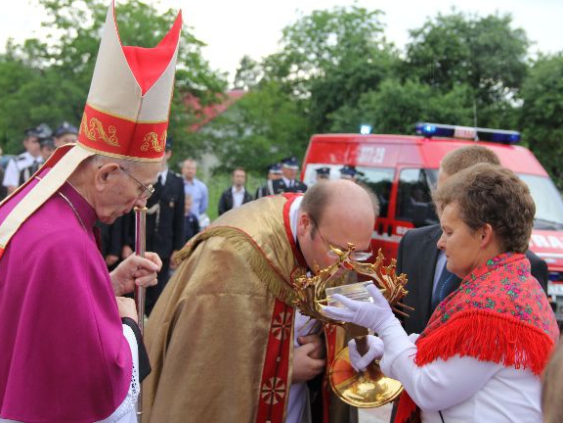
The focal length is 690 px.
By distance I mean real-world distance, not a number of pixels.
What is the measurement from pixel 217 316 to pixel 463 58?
70.7 feet

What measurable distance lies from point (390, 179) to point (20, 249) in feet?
24.7

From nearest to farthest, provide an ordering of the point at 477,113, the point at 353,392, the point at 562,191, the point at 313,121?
1. the point at 353,392
2. the point at 562,191
3. the point at 477,113
4. the point at 313,121

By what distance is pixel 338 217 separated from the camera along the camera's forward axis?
292 cm

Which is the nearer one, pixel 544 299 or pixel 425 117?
pixel 544 299

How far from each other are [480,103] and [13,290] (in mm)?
21989

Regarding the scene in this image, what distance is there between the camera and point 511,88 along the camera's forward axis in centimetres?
2260

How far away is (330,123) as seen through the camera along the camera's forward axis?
30.0 metres

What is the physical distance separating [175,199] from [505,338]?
592 centimetres

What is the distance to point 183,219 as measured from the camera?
777 cm

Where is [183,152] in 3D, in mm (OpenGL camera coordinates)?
(-4602, 2770, -32110)

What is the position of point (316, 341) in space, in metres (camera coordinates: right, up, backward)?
(0.16, -0.60, -3.19)

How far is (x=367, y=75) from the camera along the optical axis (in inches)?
1071

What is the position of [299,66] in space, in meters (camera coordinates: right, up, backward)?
(0.93, 7.47, -35.28)

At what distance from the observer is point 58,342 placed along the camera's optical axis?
6.58ft

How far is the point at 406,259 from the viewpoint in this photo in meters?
3.81

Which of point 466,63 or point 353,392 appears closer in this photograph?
point 353,392

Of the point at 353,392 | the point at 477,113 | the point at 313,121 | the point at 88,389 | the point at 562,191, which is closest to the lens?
the point at 88,389

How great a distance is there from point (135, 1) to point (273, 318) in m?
30.8

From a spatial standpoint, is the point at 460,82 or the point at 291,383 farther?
the point at 460,82

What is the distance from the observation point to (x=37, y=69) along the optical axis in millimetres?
33118

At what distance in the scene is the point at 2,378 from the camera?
6.77 feet

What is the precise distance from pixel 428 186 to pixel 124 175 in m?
6.70
